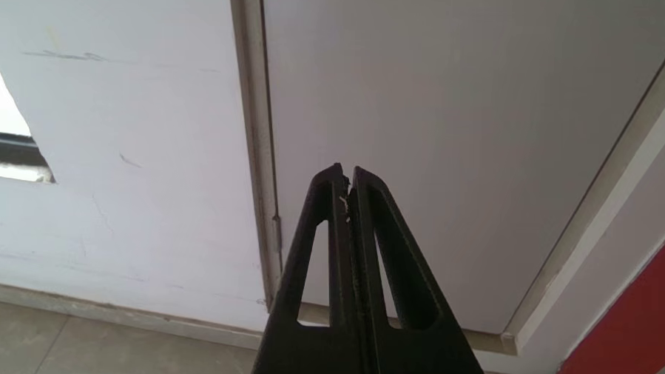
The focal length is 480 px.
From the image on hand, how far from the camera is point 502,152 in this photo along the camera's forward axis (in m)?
0.74

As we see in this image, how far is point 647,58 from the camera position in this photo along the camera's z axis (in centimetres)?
61.6

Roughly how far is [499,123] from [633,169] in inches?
7.76

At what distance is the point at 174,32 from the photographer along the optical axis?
2.111 ft

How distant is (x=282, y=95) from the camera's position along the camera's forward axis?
2.393 ft

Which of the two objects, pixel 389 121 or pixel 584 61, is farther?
pixel 389 121

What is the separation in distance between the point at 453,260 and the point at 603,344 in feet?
0.96

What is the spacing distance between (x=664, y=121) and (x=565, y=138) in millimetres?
115

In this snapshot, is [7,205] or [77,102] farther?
[7,205]

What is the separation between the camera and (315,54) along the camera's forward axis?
67.5cm

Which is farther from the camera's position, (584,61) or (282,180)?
(282,180)

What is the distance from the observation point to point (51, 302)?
47.31 inches

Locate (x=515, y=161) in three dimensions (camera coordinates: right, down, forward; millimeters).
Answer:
(276, -38, 748)

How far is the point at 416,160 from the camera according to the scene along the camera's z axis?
777mm

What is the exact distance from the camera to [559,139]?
0.71 metres

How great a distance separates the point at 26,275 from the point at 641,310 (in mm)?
1308

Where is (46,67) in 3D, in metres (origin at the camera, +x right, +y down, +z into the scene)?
(-0.432, -0.182, 0.706)

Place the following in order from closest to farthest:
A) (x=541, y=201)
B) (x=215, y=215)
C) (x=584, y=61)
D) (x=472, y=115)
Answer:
(x=584, y=61) → (x=472, y=115) → (x=541, y=201) → (x=215, y=215)

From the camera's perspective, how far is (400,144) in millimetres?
758

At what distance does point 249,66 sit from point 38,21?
300 millimetres

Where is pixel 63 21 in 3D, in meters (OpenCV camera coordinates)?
(-0.372, -0.229, 0.650)

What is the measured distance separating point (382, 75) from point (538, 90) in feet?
0.69

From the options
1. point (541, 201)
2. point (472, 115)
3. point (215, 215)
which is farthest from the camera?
point (215, 215)
